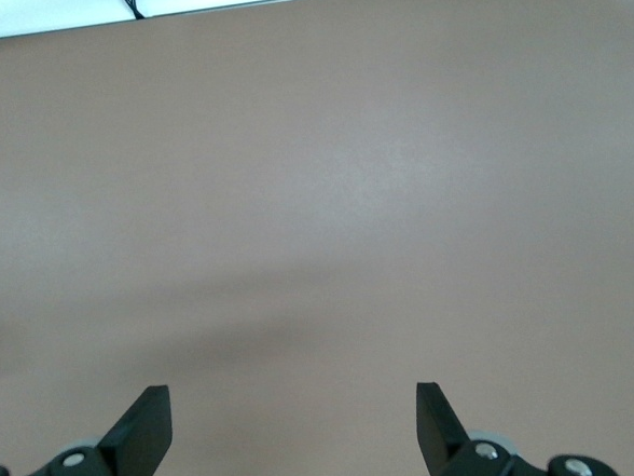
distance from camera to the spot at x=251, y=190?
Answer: 0.62 metres
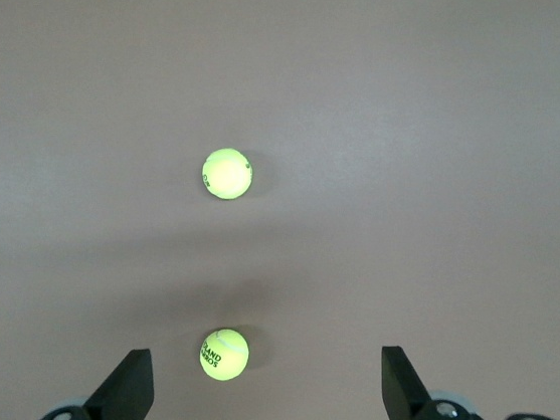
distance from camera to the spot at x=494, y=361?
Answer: 0.57 metres
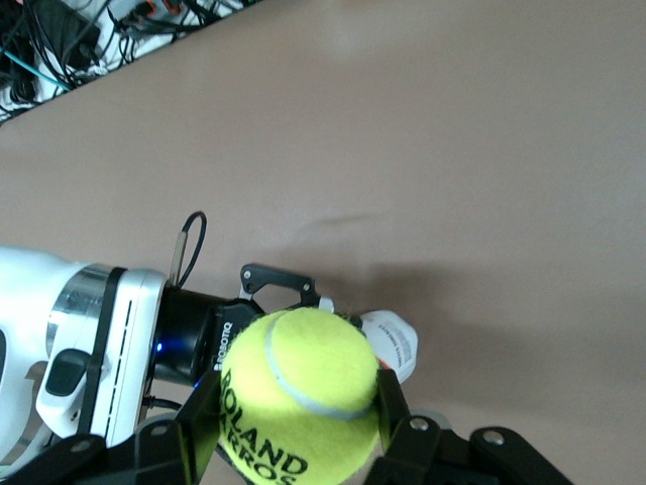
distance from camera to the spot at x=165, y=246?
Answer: 0.58 metres
